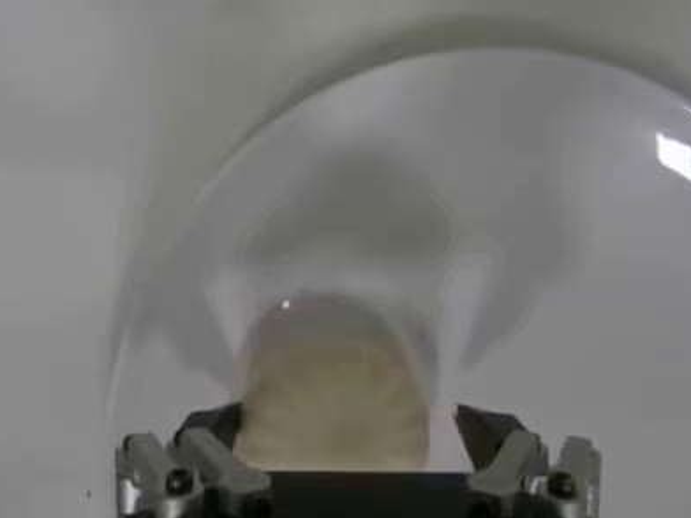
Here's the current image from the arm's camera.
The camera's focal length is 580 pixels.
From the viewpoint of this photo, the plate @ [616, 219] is 10.1 inches away.
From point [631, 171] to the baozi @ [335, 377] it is 6.1 inches.
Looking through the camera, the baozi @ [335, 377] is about 9.6 inches away.
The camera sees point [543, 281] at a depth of 10.1 inches.
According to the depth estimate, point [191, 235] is 8.8 inches from the camera.
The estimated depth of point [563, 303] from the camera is 10.2 inches.
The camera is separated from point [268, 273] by 9.4 inches.
